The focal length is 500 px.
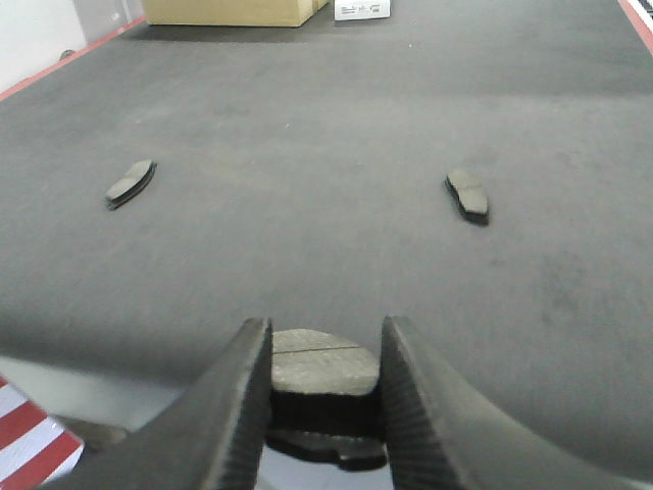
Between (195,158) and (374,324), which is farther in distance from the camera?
(195,158)

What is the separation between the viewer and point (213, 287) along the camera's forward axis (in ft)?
1.786

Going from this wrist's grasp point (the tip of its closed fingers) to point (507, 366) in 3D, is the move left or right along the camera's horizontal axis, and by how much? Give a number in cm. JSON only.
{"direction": "right", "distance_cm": 15.6}

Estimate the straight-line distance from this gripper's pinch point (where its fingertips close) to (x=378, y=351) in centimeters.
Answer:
34.9

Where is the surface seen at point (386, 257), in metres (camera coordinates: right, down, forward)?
(0.067, 0.033, 0.553)

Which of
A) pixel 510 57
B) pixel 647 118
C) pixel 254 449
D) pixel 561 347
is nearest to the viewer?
pixel 254 449

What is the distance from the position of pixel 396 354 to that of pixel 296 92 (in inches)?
34.85

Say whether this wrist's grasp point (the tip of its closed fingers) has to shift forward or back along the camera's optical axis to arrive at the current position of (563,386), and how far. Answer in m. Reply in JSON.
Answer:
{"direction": "forward", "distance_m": 0.294}

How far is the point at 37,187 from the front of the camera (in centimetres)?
74.6

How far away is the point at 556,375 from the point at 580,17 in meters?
0.998

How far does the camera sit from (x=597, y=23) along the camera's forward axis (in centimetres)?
109.1

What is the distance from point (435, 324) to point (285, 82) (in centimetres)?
65.8

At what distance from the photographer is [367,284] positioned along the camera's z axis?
524mm

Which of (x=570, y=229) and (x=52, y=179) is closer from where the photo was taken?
(x=570, y=229)

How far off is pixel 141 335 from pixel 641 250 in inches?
20.48

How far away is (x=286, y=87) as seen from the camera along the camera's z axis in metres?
0.966

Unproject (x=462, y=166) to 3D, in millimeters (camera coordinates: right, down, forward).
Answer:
(187, -82, 684)

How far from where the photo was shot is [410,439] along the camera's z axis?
0.070 m

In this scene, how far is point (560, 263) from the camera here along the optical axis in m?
0.520

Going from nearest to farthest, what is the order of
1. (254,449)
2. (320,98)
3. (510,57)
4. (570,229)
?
1. (254,449)
2. (570,229)
3. (320,98)
4. (510,57)

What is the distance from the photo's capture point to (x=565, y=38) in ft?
3.425

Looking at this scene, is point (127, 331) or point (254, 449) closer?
point (254, 449)

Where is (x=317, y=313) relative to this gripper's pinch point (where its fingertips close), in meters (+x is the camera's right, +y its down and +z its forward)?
(-0.007, 0.056, 0.379)

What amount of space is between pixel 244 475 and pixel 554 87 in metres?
0.932

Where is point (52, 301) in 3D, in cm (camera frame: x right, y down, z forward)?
(-29.9, 8.2, 55.8)

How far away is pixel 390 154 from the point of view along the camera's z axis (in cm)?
72.9
